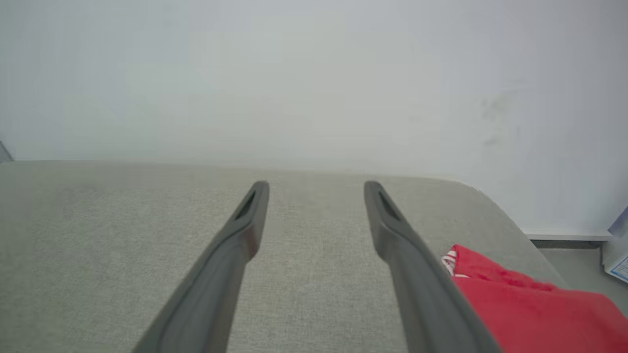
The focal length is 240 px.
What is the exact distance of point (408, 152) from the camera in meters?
0.614

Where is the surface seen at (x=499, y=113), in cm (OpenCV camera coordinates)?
(43.5, -14.4, 55.0)

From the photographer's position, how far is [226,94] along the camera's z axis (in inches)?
22.12

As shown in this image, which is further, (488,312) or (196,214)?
(196,214)

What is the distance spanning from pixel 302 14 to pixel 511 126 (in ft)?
1.796

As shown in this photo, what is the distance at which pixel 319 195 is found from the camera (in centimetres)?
39.9

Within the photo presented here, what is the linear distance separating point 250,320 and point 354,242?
5.94 inches

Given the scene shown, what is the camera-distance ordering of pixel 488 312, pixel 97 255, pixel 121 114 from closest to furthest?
pixel 488 312
pixel 97 255
pixel 121 114

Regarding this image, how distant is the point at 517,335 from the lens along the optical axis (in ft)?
0.656

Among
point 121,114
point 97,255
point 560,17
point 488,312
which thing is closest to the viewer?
point 488,312

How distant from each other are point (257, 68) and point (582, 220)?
3.393 feet

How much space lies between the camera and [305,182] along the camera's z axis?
1.428ft

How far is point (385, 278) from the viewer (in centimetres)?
26.8

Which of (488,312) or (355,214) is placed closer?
(488,312)

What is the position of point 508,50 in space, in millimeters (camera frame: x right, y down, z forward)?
(406, -259, 483)

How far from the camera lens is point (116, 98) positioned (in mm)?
584

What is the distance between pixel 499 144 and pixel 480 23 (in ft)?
0.958

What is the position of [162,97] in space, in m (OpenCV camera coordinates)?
(-0.367, -0.186, 0.576)

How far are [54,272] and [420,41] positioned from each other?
68.3 centimetres

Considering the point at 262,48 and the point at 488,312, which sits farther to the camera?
the point at 262,48

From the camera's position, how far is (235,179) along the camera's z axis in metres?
0.437

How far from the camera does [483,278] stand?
258mm

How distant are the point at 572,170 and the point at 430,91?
47.2 centimetres
